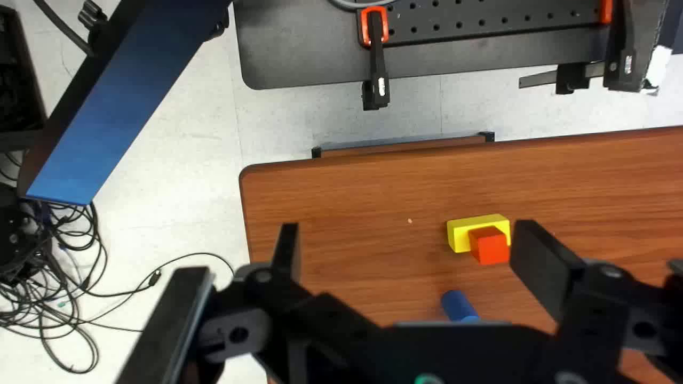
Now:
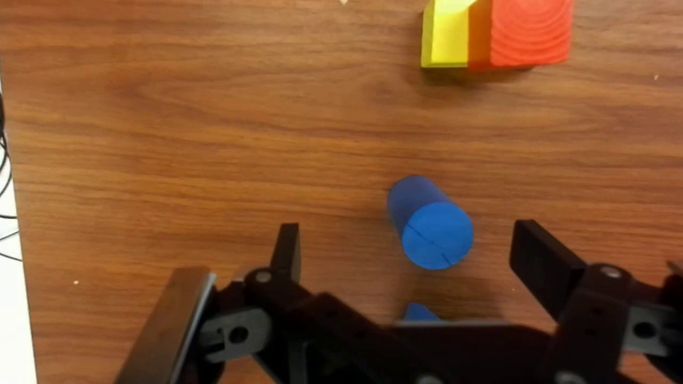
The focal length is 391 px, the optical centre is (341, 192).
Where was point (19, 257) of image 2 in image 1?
hidden
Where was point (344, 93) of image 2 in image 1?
[417, 259]
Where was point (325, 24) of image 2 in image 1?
[405, 232]
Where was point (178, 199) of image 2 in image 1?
hidden
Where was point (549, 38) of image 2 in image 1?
[504, 254]
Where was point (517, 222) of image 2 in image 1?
on the gripper
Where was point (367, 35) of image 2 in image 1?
[424, 234]
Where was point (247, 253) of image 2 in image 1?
hidden
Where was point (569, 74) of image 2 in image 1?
hidden
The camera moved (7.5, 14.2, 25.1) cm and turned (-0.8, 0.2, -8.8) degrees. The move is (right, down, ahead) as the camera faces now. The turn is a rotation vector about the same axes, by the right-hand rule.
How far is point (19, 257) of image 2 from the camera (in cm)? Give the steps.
In image 1: hidden, so can't triangulate
Estimated depth ≈ 25.1 cm
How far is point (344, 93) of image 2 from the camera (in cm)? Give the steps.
In image 1: (417, 259)
Lens distortion: small
Corrected for the turn = (417, 259) rotated by (0.8, -0.2, 8.8) degrees = (405, 264)
Shift in y = 264 − 93 = 171 px
Pixels from centre = 264 − 192 = 72 px
Depth = (focal length × move down − pixels from centre × move ahead) / shift = (391 × 14.2 − 72 × 25.1) / 171 = (5552.2 − 1807.2) / 171 = 3745 / 171 = 21.9 cm
